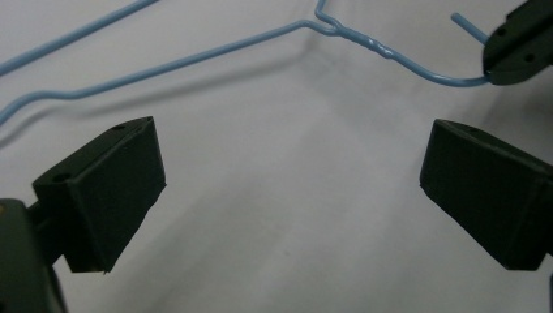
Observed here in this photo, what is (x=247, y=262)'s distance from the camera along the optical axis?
12.2 cm

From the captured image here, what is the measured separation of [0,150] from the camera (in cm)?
12.8

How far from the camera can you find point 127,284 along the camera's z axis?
0.11m

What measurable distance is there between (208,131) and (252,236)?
2.35 inches

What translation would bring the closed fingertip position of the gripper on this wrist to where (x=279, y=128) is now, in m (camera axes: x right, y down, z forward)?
(-0.003, -0.011, 0.049)

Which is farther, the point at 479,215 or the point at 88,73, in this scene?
the point at 88,73

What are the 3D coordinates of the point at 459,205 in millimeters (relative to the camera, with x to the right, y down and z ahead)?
(51, 14, 79)

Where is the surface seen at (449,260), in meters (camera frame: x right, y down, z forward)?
(0.084, 0.050, 0.136)

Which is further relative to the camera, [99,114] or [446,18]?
[446,18]

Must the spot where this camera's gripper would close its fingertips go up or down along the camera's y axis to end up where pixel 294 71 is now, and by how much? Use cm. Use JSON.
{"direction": "up", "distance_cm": 4.9}

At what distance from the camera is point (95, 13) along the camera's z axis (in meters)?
0.17

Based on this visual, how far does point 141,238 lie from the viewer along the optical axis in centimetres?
12.1

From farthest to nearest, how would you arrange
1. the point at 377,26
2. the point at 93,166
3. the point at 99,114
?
the point at 377,26 → the point at 99,114 → the point at 93,166

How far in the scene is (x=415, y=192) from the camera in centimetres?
15.1

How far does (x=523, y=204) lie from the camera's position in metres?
0.06

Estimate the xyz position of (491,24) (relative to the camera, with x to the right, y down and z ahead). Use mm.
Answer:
(178, -110, 234)

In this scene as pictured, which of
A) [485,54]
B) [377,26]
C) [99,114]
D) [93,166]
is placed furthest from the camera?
[377,26]

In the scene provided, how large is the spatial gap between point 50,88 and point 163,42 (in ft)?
0.21

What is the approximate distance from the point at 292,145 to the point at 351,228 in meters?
0.05

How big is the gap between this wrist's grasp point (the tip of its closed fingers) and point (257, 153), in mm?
43

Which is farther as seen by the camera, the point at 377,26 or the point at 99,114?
the point at 377,26

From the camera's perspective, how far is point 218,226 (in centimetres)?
12.8

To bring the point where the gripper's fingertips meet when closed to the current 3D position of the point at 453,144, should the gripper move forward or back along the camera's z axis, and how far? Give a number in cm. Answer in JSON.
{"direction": "back", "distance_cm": 2.8}

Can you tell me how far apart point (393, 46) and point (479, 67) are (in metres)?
0.07

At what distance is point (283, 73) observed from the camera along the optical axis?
17.6cm

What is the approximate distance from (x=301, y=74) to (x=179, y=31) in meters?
0.08

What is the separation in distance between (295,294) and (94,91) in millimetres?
143
